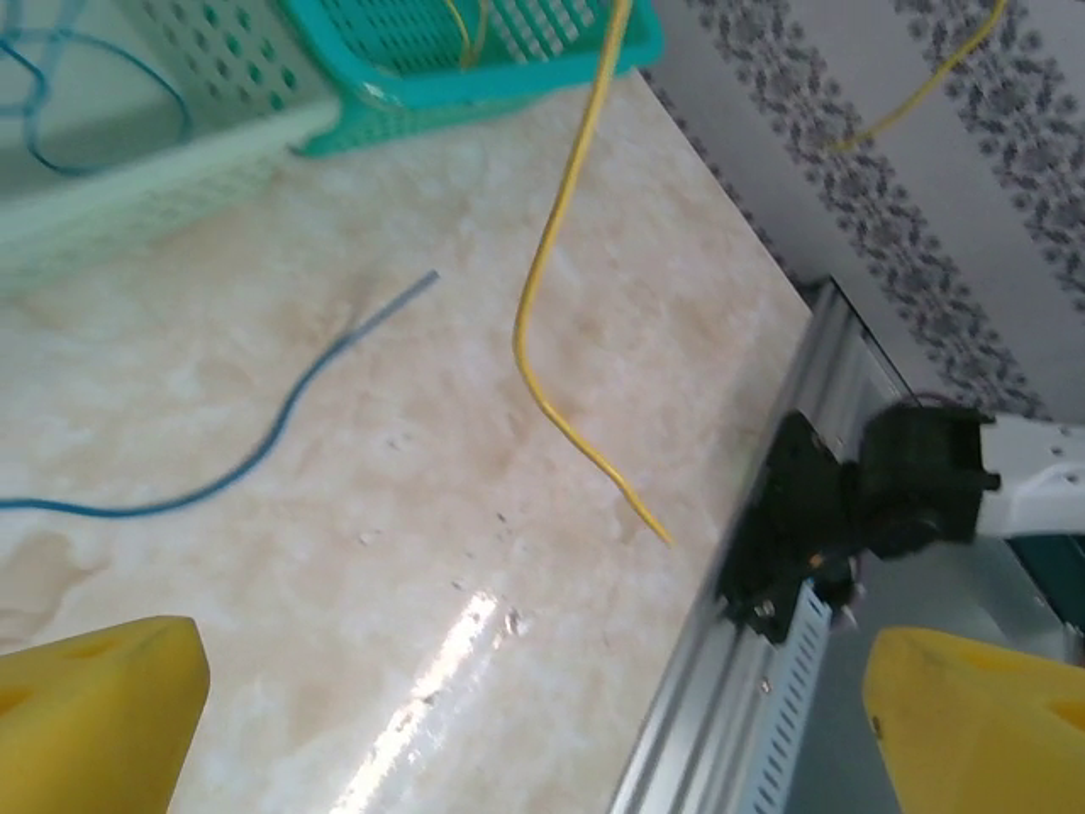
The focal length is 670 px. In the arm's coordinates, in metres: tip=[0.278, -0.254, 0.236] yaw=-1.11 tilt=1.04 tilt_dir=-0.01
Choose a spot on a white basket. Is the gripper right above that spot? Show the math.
White basket: pixel (255, 94)
Where the gripper would land: (185, 687)
Error right in the picture ≈ -0.031 m (measured in the arm's xy plane; from this camera angle, the point appears right of the landing spot)
Error up in the picture ≈ 0.245 m
Picture right, in the arm's axes = (cos(yaw), sin(yaw)) = (cos(-1.11), sin(-1.11)) = (0.445, -0.896)
Picture up, in the arm's axes = (-sin(yaw), cos(yaw)) = (0.896, 0.445)
Move = error right × picture right + error up × picture up = -0.031 × (0.445, -0.896) + 0.245 × (0.896, 0.445) = (0.206, 0.137) m
New position = tip + move = (0.278, -0.254) + (0.206, 0.137) = (0.484, -0.117) m
Distance to move = √(0.206² + 0.137²) = 0.247 m
Lined up (within 0.02 m)? 0.247 ≥ 0.02, so no
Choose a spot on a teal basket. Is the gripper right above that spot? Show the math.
Teal basket: pixel (390, 51)
Where the gripper would land: (185, 687)
Error right in the picture ≈ 0.041 m
Error up in the picture ≈ 0.368 m
Picture right, in the arm's axes = (cos(yaw), sin(yaw)) = (cos(-1.11), sin(-1.11)) = (0.445, -0.896)
Picture up, in the arm's axes = (-sin(yaw), cos(yaw)) = (0.896, 0.445)
Move = error right × picture right + error up × picture up = 0.041 × (0.445, -0.896) + 0.368 × (0.896, 0.445) = (0.348, 0.127) m
New position = tip + move = (0.278, -0.254) + (0.348, 0.127) = (0.626, -0.127) m
Distance to move = √(0.348² + 0.127²) = 0.370 m
Lined up (within 0.02 m)? 0.370 ≥ 0.02, so no
